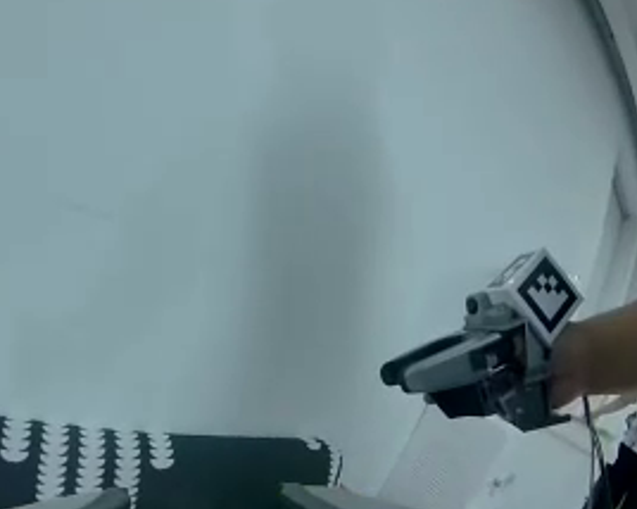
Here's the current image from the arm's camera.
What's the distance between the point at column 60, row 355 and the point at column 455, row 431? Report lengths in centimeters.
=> 110.1
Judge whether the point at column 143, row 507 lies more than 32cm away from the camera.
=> Yes.
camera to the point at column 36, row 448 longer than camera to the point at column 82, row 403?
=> No.
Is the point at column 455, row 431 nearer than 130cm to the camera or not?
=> Yes.
